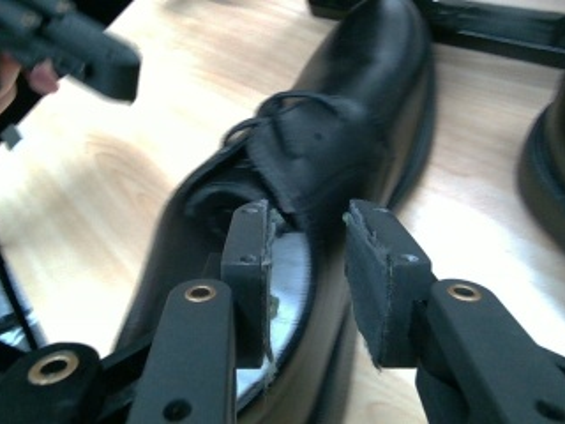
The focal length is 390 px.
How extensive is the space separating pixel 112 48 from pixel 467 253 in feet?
0.648

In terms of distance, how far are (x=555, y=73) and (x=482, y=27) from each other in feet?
0.171

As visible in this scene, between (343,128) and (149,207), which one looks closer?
(343,128)

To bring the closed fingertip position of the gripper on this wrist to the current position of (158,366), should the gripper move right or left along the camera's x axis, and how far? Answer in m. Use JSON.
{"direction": "left", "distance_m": 0.025}

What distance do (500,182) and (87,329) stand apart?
285mm

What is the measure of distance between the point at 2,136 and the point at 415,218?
49.2 cm

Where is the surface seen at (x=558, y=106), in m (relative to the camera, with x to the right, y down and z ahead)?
(0.110, -0.042, 0.153)

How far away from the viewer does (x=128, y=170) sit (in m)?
0.336

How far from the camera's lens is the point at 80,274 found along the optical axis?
30.2 centimetres

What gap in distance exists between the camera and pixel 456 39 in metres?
0.250

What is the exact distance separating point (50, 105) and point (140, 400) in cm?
50.0

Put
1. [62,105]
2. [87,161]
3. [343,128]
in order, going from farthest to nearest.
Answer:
[62,105], [87,161], [343,128]

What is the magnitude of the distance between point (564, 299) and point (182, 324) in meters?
0.181

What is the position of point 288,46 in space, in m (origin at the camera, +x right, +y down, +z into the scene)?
(0.005, -0.139, 0.323)

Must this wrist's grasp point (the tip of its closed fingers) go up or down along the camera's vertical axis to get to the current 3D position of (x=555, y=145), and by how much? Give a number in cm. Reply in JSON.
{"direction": "up", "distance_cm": 3.4}

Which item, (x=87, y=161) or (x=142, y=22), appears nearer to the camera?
(x=87, y=161)

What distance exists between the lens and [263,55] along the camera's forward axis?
0.331 metres

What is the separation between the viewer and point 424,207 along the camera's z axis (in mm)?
216

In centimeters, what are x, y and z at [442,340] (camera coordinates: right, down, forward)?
(2.6, 2.1, 6.3)

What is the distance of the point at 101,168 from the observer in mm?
353

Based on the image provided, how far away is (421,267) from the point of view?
73 mm

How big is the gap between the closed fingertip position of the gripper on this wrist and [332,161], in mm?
40

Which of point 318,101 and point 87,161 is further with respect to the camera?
point 87,161

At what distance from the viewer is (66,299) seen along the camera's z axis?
29.7 centimetres

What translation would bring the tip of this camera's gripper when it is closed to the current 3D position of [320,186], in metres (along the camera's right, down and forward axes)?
(0.005, -0.015, 0.018)

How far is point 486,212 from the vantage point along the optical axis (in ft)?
0.661

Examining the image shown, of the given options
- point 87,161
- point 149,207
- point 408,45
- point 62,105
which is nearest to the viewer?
point 408,45
